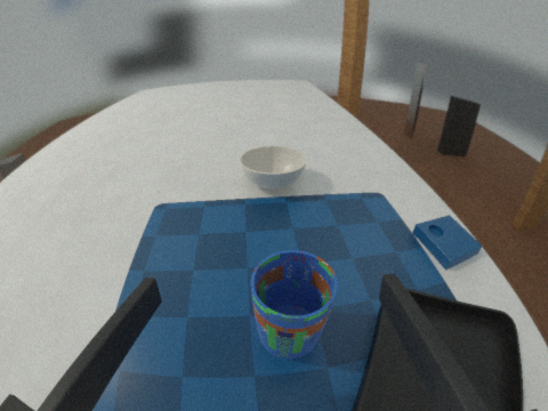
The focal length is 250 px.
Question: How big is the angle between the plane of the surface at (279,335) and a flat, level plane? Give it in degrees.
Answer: 89

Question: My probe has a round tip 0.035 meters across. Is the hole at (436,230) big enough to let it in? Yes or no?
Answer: No.

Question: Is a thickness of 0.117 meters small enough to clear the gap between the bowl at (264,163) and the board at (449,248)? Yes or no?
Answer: Yes.

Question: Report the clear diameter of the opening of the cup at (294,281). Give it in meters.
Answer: 0.049

